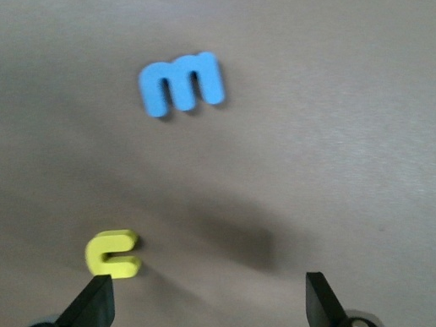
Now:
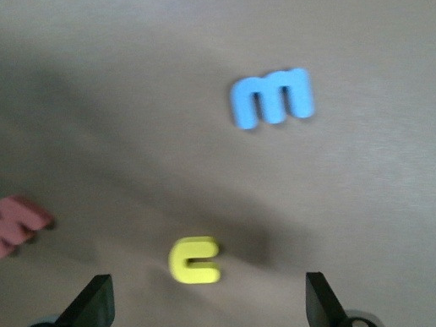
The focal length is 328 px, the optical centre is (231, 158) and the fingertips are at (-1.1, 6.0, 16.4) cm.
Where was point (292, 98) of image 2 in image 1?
[202, 83]
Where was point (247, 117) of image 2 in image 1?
[156, 104]
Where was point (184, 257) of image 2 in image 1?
[101, 252]
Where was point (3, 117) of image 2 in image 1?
out of view
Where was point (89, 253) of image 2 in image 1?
[3, 251]
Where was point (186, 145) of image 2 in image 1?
[99, 135]
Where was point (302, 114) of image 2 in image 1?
[213, 100]
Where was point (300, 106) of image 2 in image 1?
[211, 91]
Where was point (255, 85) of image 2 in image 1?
[163, 71]
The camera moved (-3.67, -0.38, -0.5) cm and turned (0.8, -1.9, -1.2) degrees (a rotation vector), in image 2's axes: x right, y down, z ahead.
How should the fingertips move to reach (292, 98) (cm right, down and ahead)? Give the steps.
Match in image 1: (202, 83)
Lens distortion: small
Without the rotation = (202, 83) rotated by (-0.8, 1.9, 1.2) degrees = (215, 87)
Parallax in x = 215 - 292 = -77 px
Pixels from centre = 215 - 231 = -16 px
Depth = (focal length * move right - pixels from centre * move ahead) / parallax = (328 * (-3.67) - (-16) * (-0.5)) / (-77) = (-1203.76 - 8) / (-77) = -1211.76 / (-77) = 15.7 cm
Right of the camera = (x - centre x) * depth / focal length = (292 - 231) * 15.7 / 328 = 2.9 cm
Down from the camera = (y - centre y) * depth / focal length = (98 - 158) * 15.7 / 328 = -2.9 cm
From the fingertips = (right, down, depth) - fingertips = (2.9, -2.9, 15.7) - (-1.1, 6.0, 16.4) = (4.0, -8.9, -0.7) cm
Between the fingers? no
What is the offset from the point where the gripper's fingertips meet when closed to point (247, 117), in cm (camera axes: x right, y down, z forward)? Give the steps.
Match in image 1: (156, 104)
Lens distortion: small
Without the rotation = (156, 104) rotated by (-0.8, 1.9, 1.2) degrees = (169, 108)
Parallax in x = 169 - 247 = -78 px
Pixels from centre = 169 - 231 = -62 px
Depth = (focal length * move right - pixels from centre * move ahead) / parallax = (328 * (-3.67) - (-62) * (-0.5)) / (-78) = (-1203.76 - 31) / (-78) = -1234.76 / (-78) = 15.8 cm
Right of the camera = (x - centre x) * depth / focal length = (247 - 231) * 15.8 / 328 = 0.8 cm
Down from the camera = (y - centre y) * depth / focal length = (117 - 158) * 15.8 / 328 = -2.0 cm
From the fingertips = (right, down, depth) - fingertips = (0.8, -2.0, 15.8) - (-1.1, 6.0, 16.4) = (1.9, -8.0, -0.6) cm
Between the fingers? no
